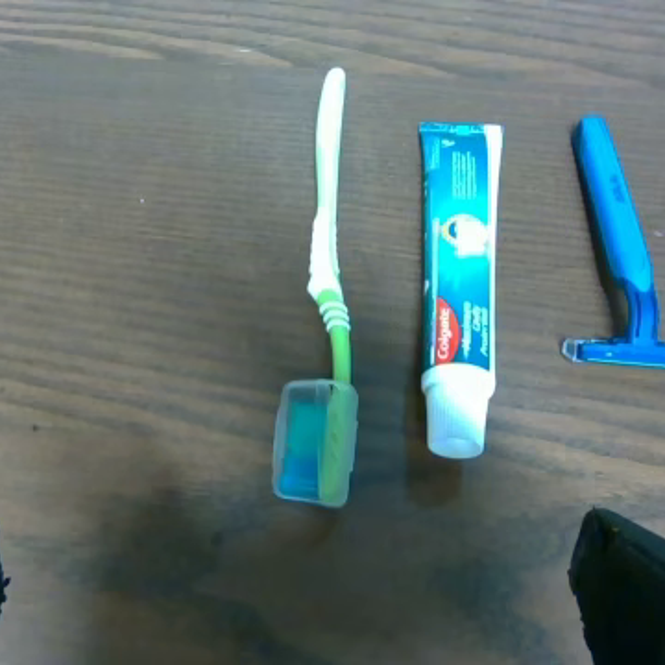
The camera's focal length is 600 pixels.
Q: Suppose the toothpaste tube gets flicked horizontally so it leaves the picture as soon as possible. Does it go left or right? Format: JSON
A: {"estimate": "right"}
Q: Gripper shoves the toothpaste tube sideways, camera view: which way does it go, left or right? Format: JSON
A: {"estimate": "right"}
